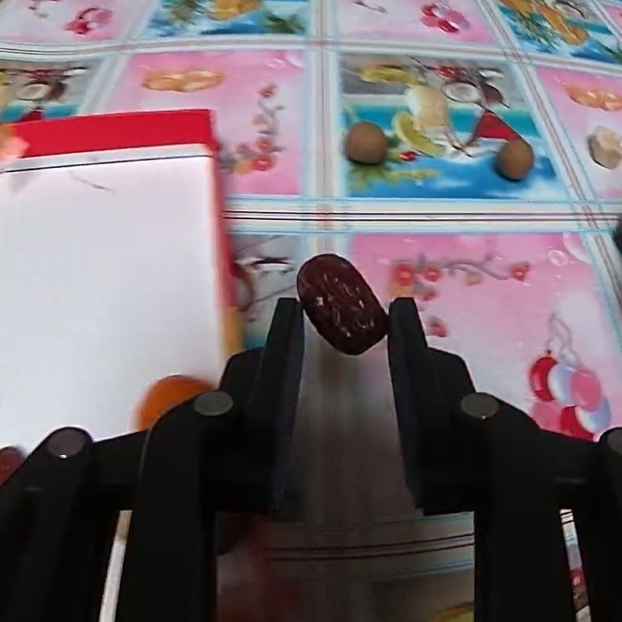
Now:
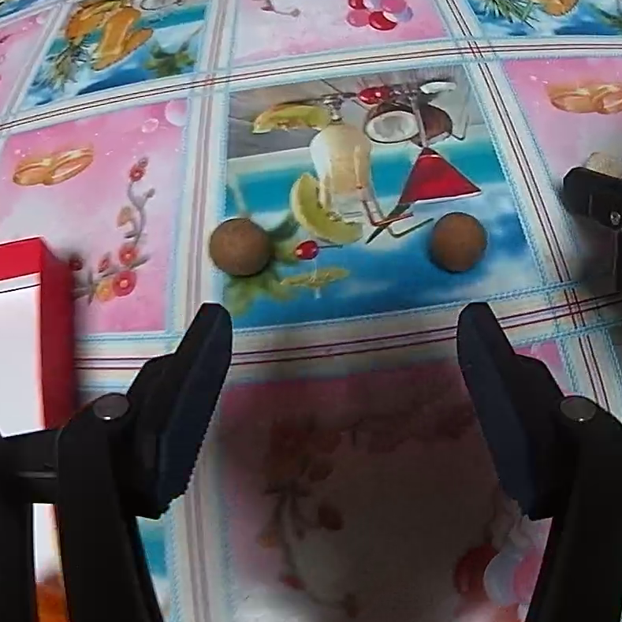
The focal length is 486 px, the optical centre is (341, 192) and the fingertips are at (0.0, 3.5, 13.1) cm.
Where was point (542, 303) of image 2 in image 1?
[568, 209]
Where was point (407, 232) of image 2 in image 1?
[477, 155]
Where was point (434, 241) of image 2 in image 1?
[498, 162]
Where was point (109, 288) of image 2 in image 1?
[249, 166]
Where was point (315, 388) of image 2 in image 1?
[421, 239]
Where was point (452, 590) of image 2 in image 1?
[528, 389]
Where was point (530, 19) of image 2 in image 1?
[554, 44]
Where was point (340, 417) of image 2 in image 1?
[440, 259]
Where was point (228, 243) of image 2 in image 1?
[361, 140]
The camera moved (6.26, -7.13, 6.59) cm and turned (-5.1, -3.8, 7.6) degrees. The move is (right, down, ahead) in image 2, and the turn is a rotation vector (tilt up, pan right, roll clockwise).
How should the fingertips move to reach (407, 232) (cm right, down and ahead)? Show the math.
Match in image 1: (477, 155)
Lens distortion: small
Without the rotation = (477, 155) rotated by (5.1, 3.8, -7.6) degrees = (505, 89)
Disparity in y = 89 - 232 = -143 px
Pixels from centre = 89 - 192 = -103 px
Depth = (focal length * move down - pixels from centre * move ahead) / disparity = (486 * (-7.13) - (-103) * 6.59) / (-143) = (-3465.18 - (-678.77)) / (-143) = -2786.41 / (-143) = 19.5 cm
Right of the camera = (x - centre x) * depth / focal length = (407 - 341) * 19.5 / 486 = 2.6 cm
Down from the camera = (y - centre y) * depth / focal length = (232 - 192) * 19.5 / 486 = 1.6 cm
Offset = (right, down, depth) - fingertips = (2.6, 1.6, 19.5) - (0.0, 3.5, 13.1) = (2.6, -1.9, 6.4) cm
Between the fingers? no
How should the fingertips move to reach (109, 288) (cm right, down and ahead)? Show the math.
Match in image 1: (249, 166)
Lens distortion: too large to triangulate
Depth: about 18.3 cm
Right of the camera: about -9.6 cm
Down from the camera: about 4.0 cm
Offset = (right, down, depth) - fingertips = (-9.6, 4.0, 18.3) - (0.0, 3.5, 13.1) = (-9.6, 0.5, 5.2) cm
Between the fingers? no
